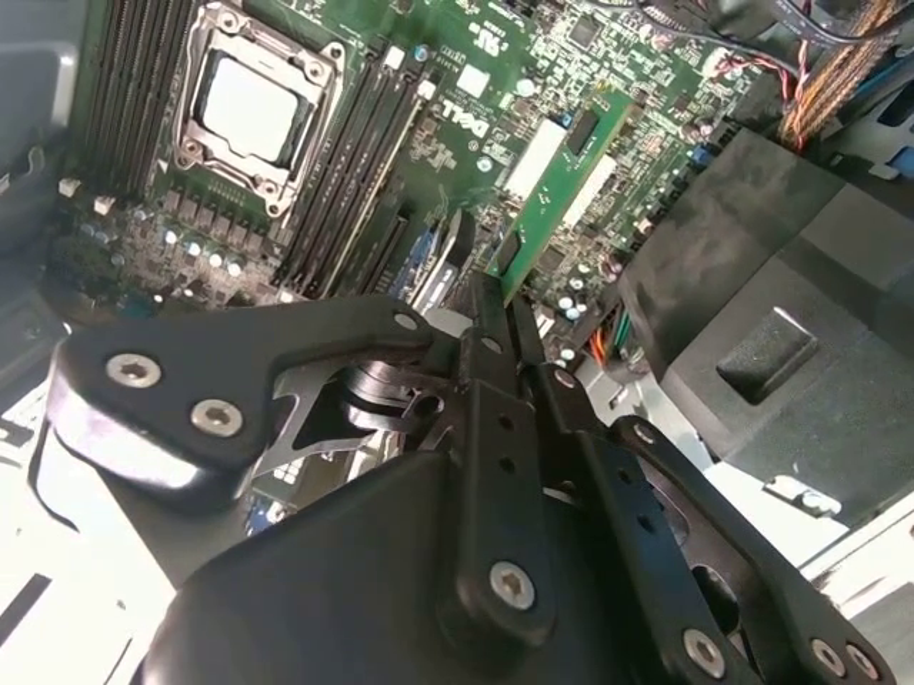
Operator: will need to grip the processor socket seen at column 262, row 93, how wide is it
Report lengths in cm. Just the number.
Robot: 7.7
